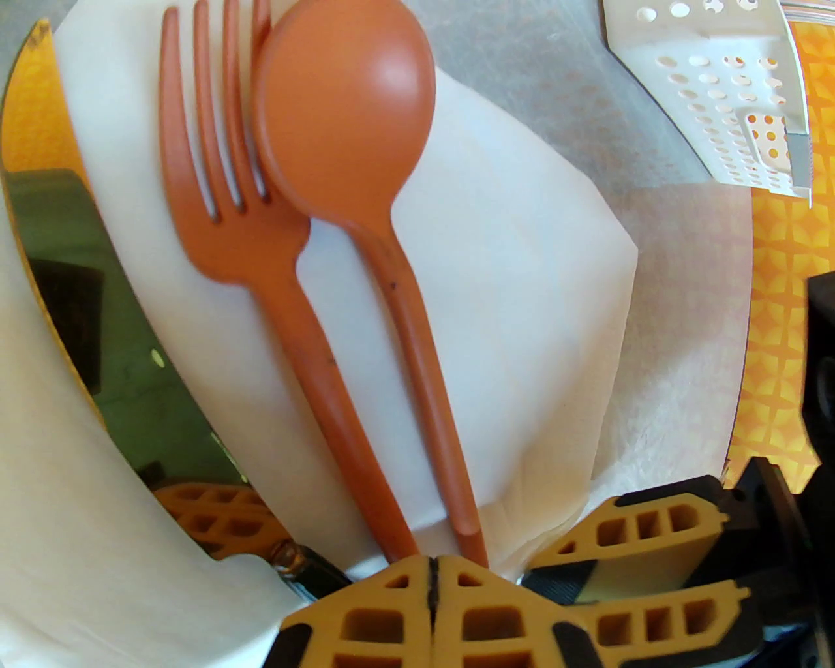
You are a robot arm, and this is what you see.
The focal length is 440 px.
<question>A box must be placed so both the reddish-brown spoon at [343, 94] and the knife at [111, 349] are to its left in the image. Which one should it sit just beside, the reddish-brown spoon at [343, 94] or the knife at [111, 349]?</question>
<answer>the reddish-brown spoon</answer>
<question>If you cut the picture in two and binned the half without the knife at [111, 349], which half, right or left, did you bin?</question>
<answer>right</answer>
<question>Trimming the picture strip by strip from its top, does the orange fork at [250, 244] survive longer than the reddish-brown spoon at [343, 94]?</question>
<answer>yes</answer>
